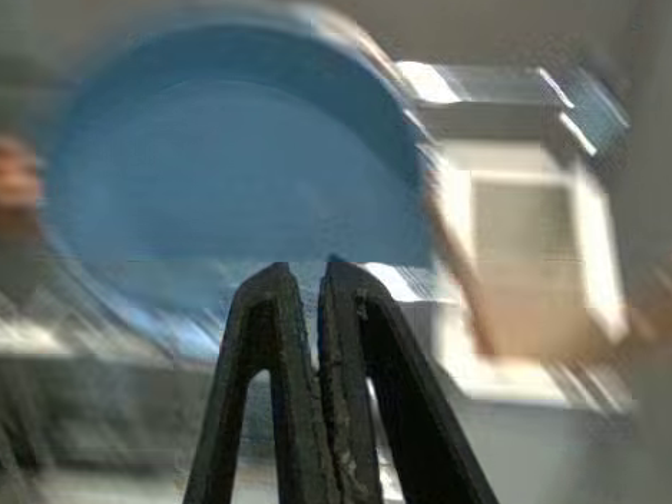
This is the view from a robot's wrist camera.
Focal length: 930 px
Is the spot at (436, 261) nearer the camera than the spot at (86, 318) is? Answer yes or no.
Yes.

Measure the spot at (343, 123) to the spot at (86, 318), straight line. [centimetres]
20 cm.

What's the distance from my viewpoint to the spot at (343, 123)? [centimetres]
47 cm.

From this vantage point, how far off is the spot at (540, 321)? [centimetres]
44 cm.

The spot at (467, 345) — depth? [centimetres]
43 cm.

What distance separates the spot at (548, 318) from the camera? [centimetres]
44 cm.

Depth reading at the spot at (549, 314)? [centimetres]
45 cm.

